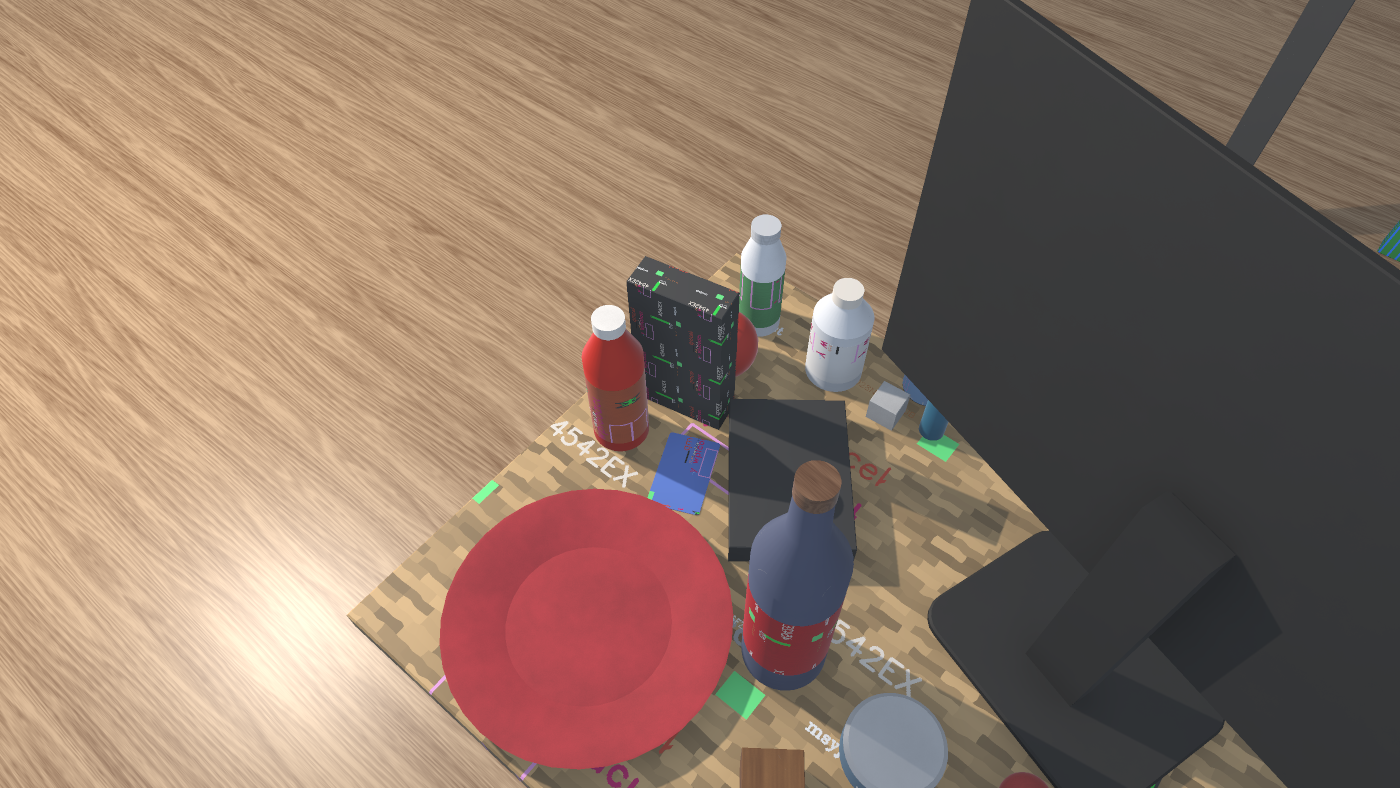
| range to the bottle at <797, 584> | 66.7 centimeters |
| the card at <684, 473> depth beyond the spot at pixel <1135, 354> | 35.5 centimeters |
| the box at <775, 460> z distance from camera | 92.8 centimeters |
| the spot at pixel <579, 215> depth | 213.0 centimeters |
